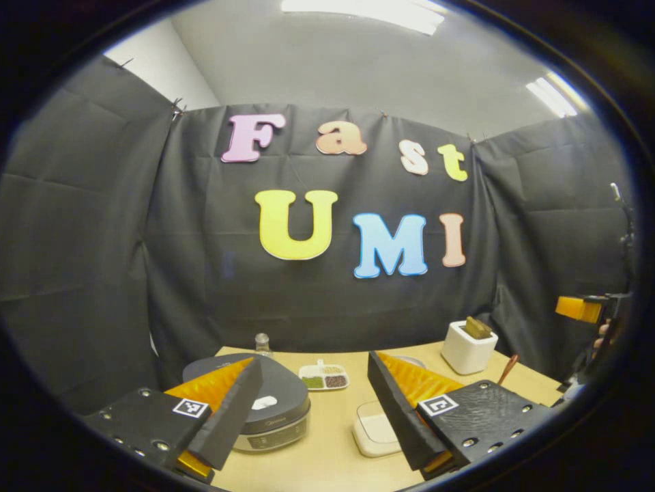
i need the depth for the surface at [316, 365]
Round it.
The depth at the surface at [316, 365] is 72 cm.
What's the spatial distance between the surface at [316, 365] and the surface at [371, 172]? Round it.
The distance of the surface at [316, 365] from the surface at [371, 172] is about 98 cm.
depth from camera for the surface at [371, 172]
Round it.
By my estimate, the surface at [371, 172] is 96 cm from the camera.
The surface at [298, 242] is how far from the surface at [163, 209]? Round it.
A straight line from the surface at [163, 209] to the surface at [298, 242] would be 66 cm long.
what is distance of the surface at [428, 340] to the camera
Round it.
By my estimate, the surface at [428, 340] is 99 cm from the camera.
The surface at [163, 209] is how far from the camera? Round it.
The estimated depth of the surface at [163, 209] from the camera is 77 cm.
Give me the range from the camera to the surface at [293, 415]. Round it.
The surface at [293, 415] is at a depth of 28 cm.
